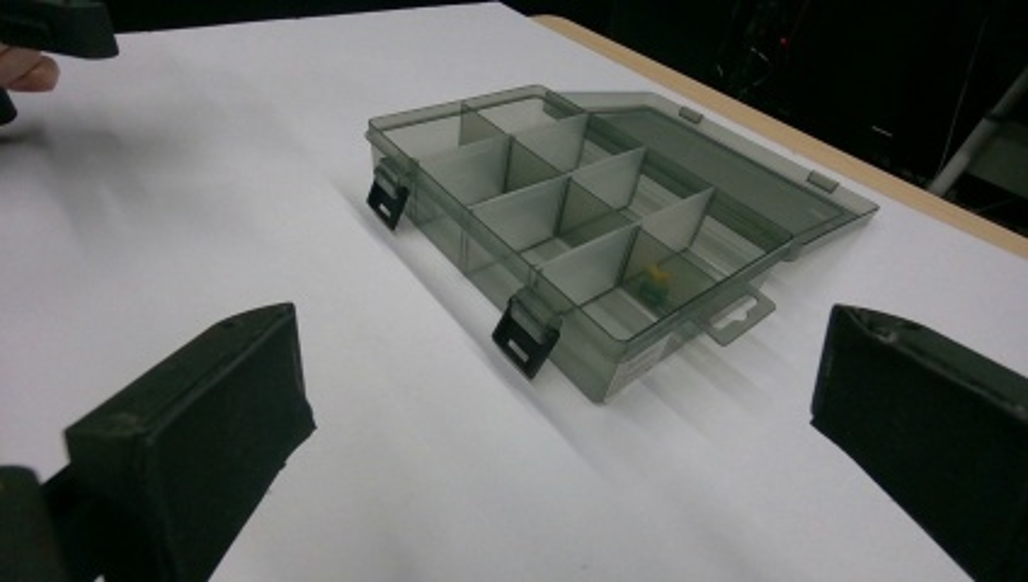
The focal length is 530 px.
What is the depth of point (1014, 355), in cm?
27.3
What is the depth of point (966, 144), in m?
1.342
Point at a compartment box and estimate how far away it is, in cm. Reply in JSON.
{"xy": [614, 217], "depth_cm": 25.6}
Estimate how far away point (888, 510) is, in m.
0.201
